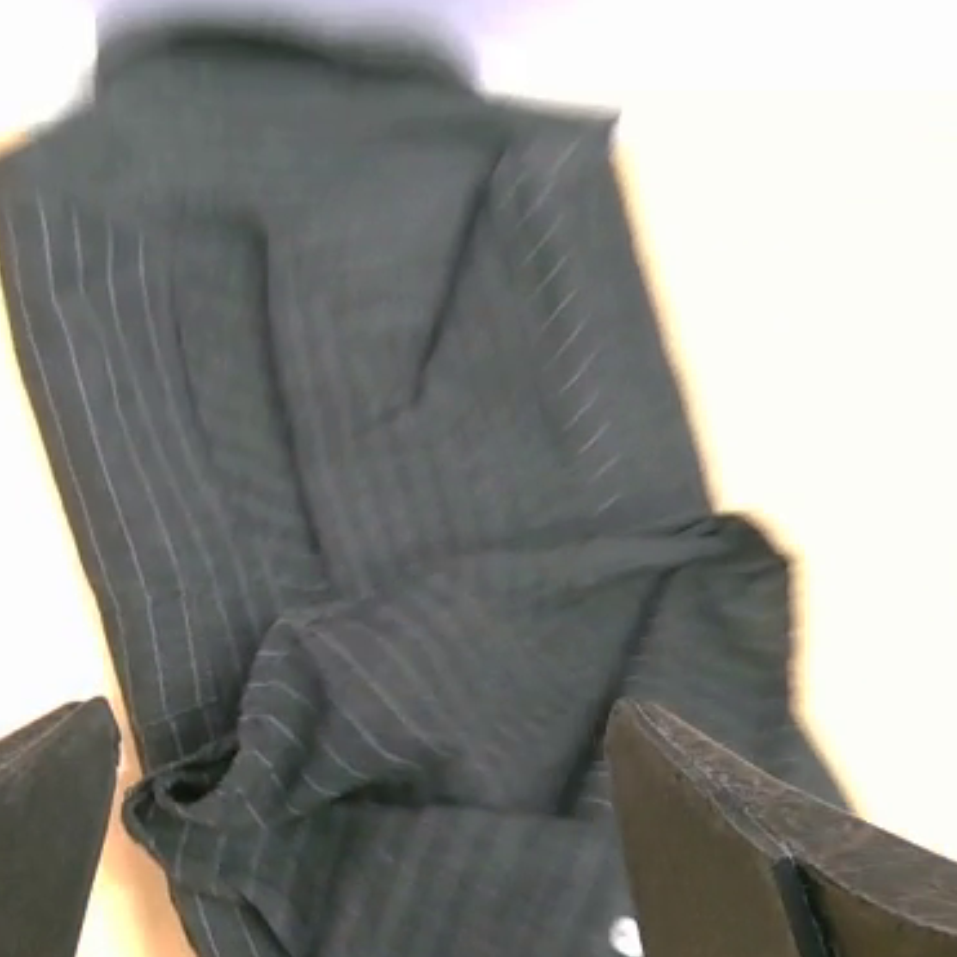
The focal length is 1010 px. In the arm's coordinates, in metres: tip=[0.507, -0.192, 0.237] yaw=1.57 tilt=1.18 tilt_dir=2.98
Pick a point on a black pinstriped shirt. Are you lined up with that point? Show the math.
Black pinstriped shirt: at (354, 395)
Where the gripper would land if lowered vertically: (166, 802)
Offset right in the image ≈ 0.064 m
Offset up in the image ≈ 0.154 m
Image right, in the arm's axes = (cos(yaw), sin(yaw)) = (cos(1.57), sin(1.57)) = (0.001, 1.000)
Image up, in the arm's axes = (-sin(yaw), cos(yaw)) = (-1.000, 0.001)
Move = offset right × image right + offset up × image up = 0.064 × (0.001, 1.000) + 0.154 × (-1.000, 0.001) = (-0.154, 0.064) m
New position = tip + move = (0.507, -0.192) + (-0.154, 0.064) = (0.353, -0.128) m
Distance to move = √((-0.154)² + 0.064²) = 0.167 m
Lined up (within 0.02 m)? 0.167 ≥ 0.02, so no
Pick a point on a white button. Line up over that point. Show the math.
White button: at (617, 937)
Where the gripper would land if lowered vertically: (166, 802)
Offset right in the image ≈ 0.139 m
Offset up in the image ≈ -0.041 m
Image right, in the arm's axes = (cos(yaw), sin(yaw)) = (cos(1.57), sin(1.57)) = (0.001, 1.000)
Image up, in the arm's axes = (-sin(yaw), cos(yaw)) = (-1.000, 0.001)
Move = offset right × image right + offset up × image up = 0.139 × (0.001, 1.000) + (-0.041) × (-1.000, 0.001) = (0.041, 0.139) m
New position = tip + move = (0.507, -0.192) + (0.041, 0.139) = (0.548, -0.053) m
Distance to move = √(0.041² + 0.139²) = 0.145 m
Lined up already (within 0.02 m)? 0.145 ≥ 0.02, so no
